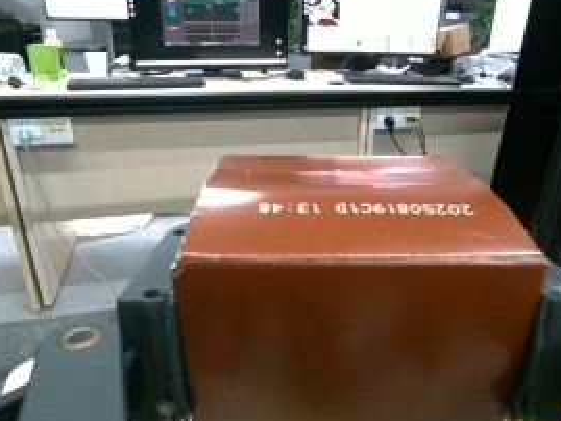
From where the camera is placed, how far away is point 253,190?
0.09 meters

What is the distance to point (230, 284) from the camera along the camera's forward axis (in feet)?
0.22

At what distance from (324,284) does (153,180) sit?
1.49m

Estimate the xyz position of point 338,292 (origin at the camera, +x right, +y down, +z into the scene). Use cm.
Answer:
(0.9, 1.3, 6.9)

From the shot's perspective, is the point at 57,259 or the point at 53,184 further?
the point at 57,259

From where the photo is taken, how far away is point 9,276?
5.784ft

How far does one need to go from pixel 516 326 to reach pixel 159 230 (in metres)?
2.18

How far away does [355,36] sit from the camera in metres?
1.80

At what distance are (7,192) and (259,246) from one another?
156.9 cm

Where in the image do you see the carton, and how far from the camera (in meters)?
(357,313), 0.070 meters

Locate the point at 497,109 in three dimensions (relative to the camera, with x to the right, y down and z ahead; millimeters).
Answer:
(841, -392, 1726)

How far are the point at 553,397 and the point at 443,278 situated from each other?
32 millimetres

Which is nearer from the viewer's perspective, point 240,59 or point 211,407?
point 211,407

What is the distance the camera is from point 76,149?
140.9cm

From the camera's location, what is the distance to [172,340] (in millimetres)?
74

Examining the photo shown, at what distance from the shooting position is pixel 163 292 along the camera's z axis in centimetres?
7.5

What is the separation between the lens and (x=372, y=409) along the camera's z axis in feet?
0.26

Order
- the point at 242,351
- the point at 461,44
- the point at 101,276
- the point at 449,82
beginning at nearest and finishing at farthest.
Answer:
the point at 242,351, the point at 449,82, the point at 101,276, the point at 461,44
